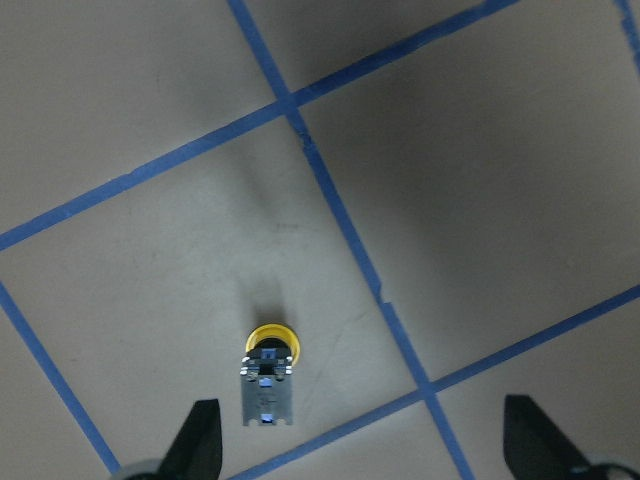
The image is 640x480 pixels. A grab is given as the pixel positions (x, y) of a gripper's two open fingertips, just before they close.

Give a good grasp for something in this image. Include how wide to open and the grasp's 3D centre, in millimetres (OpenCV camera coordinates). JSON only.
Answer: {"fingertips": [[228, 378], [309, 374]], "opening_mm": 52, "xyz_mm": [-35, 87, 301]}

